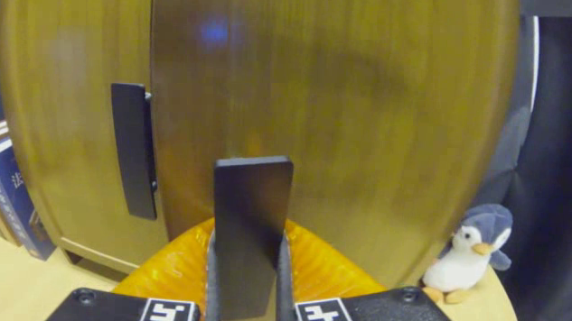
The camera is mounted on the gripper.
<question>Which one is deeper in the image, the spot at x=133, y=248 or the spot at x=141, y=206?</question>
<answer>The spot at x=133, y=248</answer>
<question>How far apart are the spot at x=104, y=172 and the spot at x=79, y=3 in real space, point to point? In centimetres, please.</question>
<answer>Approximately 21 centimeters</answer>
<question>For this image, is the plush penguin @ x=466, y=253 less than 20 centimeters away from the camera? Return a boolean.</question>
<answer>False</answer>
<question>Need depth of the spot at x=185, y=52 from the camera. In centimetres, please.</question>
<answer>Approximately 13 centimeters</answer>
